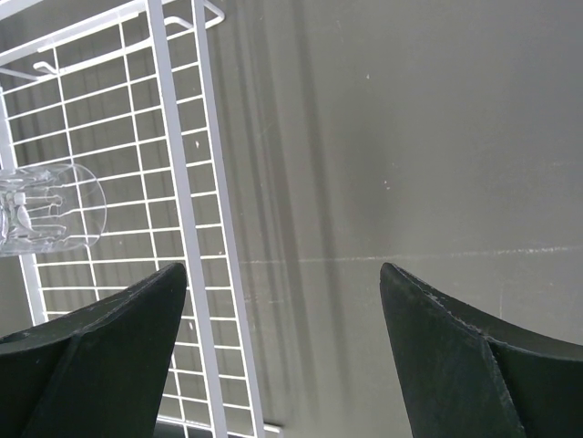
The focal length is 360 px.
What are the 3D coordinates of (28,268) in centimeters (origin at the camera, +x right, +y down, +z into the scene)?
(-28.5, 5.1, 38.3)

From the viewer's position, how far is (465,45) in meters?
0.25

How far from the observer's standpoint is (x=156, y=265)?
1.245ft

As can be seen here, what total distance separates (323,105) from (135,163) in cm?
21.0

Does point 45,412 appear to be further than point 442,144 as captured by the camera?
No

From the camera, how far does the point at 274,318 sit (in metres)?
0.34

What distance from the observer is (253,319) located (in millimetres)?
344

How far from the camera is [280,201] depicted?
318 millimetres

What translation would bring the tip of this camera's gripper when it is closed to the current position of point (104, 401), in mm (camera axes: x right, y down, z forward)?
(-40, 22, -66)

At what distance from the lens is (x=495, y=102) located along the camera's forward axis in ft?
0.81

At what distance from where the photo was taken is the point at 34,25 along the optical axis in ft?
1.32

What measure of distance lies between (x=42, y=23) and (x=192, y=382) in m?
0.43

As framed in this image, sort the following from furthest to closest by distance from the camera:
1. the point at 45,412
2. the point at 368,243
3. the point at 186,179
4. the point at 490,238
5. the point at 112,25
the point at 112,25, the point at 368,243, the point at 490,238, the point at 186,179, the point at 45,412

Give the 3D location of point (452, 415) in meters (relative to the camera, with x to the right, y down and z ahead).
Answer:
(0.039, 0.047, 0.085)

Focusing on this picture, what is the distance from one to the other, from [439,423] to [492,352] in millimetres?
35

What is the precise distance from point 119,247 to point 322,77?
0.28 metres

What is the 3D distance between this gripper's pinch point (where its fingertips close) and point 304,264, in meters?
0.17

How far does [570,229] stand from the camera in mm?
241

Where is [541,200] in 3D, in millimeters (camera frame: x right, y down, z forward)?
(174, -15, 245)

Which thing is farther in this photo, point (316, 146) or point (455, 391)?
point (316, 146)

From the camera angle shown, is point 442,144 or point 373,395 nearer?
point 442,144

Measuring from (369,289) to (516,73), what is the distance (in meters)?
0.19

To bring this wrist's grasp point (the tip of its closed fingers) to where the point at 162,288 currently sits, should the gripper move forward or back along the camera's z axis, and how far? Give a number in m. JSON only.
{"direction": "back", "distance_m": 0.029}

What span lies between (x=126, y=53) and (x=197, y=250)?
0.743 feet

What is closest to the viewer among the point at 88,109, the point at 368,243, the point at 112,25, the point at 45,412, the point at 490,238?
the point at 45,412

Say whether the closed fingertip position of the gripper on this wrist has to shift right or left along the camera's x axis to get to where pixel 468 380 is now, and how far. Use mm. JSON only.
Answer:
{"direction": "right", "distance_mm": 42}

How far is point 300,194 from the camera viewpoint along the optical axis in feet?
1.02
